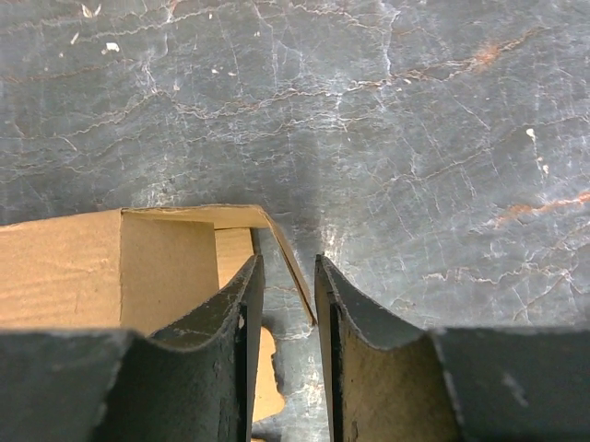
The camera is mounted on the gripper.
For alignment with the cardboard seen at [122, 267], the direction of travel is left.
